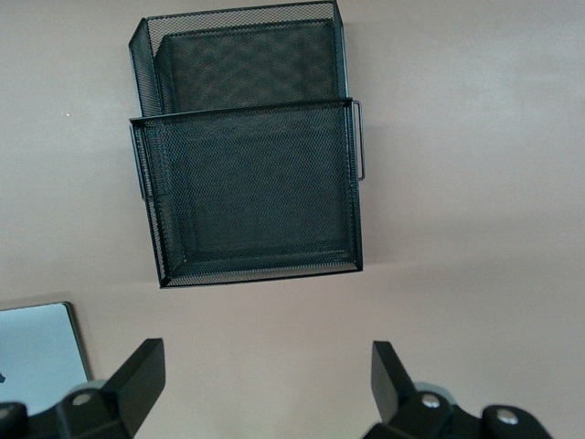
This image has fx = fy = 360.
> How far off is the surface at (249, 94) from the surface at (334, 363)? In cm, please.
46.3 cm
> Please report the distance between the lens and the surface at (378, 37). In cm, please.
51.4 cm
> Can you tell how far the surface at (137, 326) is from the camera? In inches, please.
23.5 in
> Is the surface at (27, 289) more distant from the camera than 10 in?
Yes
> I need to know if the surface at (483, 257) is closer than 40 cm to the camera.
No
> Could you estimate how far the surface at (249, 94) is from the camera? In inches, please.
20.7 in
